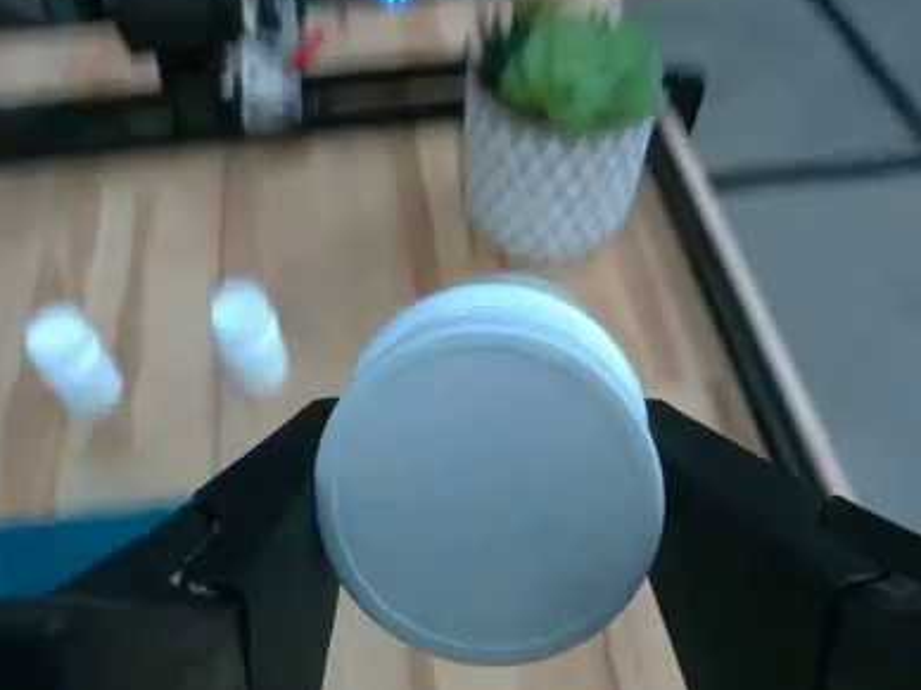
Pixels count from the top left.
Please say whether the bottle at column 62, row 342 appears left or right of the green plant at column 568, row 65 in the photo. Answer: Left
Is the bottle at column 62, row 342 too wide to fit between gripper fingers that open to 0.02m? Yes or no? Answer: Yes
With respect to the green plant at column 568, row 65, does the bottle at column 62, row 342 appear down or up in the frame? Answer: Down
